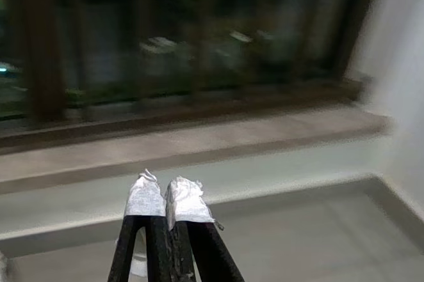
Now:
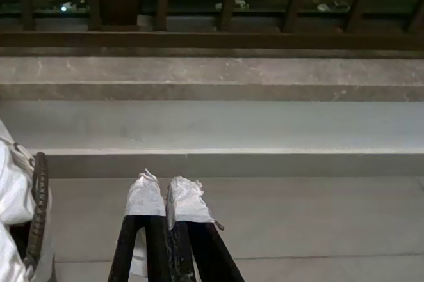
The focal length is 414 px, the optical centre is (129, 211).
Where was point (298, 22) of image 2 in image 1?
[201, 97]
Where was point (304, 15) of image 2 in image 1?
[204, 90]
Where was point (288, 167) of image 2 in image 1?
[219, 212]
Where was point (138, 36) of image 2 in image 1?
[71, 129]
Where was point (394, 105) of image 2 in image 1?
[291, 150]
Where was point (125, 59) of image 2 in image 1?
[64, 148]
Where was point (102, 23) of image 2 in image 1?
[37, 122]
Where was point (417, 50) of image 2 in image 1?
[299, 106]
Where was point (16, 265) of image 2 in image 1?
out of view
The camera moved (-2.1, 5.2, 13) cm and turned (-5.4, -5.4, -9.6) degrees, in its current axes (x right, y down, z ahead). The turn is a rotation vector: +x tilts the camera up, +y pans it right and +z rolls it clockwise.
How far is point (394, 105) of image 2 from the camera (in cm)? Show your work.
In image 1: (291, 150)
Lens distortion: too large to triangulate
Estimated depth ≈ 86.4 cm
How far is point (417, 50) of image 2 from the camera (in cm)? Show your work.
In image 1: (299, 106)
Lens distortion: too large to triangulate
Estimated depth ≈ 81.8 cm
